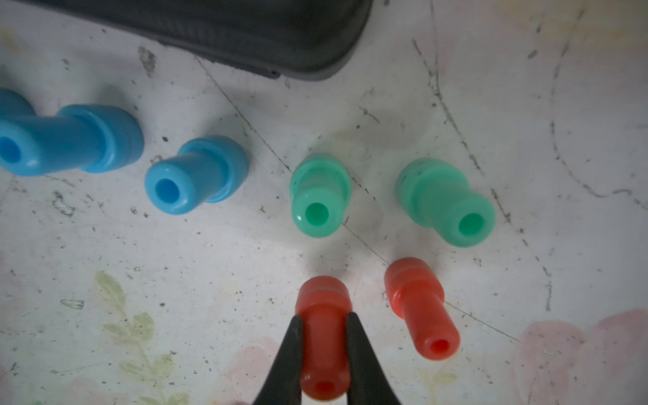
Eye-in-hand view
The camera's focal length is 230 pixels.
**Is the spot at pixel (465, 84) set back farther from the camera than the spot at pixel (66, 259)? Write 1 for yes and 0 for no.**
0

**Is the spot at pixel (252, 135) set back farther from the camera than the spot at pixel (456, 236)? Write 1 for yes and 0 for no.**
1

**Please verify whether the lens is less than 60 mm from the spot at pixel (343, 309). Write 1 for yes and 0 for no.**
0

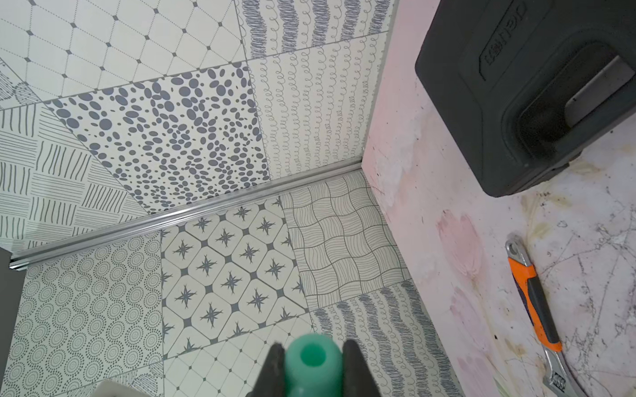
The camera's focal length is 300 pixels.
**Is the spot at pixel (221, 119) set back farther from the camera than the spot at pixel (317, 13)? Write 1 for yes and 0 for no.**
1

**Is the spot at pixel (365, 32) set back farther from the camera than the spot at pixel (469, 104)? Write 1 for yes and 0 for no.**
1

**Please verify whether the lens is less than 170 mm from the spot at pixel (459, 78). Write 1 for yes and 0 for no.**
0

